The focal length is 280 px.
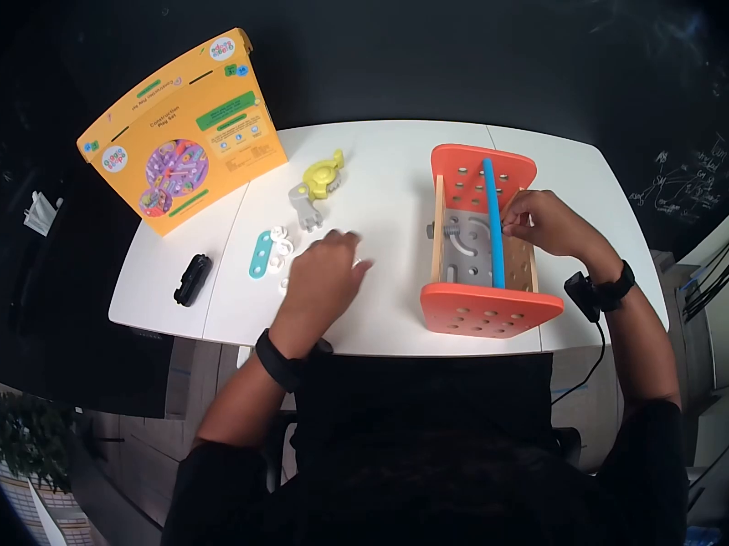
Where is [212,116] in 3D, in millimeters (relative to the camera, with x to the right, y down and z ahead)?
(-306, -312, 435)

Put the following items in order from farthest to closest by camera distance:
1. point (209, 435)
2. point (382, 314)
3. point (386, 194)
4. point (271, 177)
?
point (271, 177)
point (386, 194)
point (382, 314)
point (209, 435)

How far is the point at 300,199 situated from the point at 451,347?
37.8 cm

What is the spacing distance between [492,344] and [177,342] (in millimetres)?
1233

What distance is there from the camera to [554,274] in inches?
16.91

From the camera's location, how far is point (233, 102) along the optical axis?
0.435 meters

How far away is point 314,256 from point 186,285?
354 millimetres

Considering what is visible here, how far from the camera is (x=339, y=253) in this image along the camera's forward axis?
32.6cm

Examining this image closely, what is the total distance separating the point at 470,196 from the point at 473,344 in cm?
25.1

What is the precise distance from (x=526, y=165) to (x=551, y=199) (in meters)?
0.112

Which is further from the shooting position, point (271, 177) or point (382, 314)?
point (271, 177)

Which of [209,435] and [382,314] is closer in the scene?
[209,435]

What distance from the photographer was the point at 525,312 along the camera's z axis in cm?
28.9

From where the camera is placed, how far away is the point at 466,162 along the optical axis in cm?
40.0

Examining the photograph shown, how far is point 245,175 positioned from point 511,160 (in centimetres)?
56.3

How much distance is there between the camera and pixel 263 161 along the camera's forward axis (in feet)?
1.946

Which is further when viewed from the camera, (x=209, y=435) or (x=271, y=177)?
(x=271, y=177)

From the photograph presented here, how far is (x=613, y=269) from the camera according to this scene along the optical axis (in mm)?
221

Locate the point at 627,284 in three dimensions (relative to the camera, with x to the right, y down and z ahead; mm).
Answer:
(294, 11, 209)

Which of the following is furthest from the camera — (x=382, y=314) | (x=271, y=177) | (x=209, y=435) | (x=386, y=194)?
(x=271, y=177)

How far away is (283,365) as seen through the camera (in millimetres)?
290

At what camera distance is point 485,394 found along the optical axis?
1.277 ft

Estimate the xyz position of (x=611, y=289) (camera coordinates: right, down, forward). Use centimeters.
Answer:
(28.4, 1.7, 22.8)
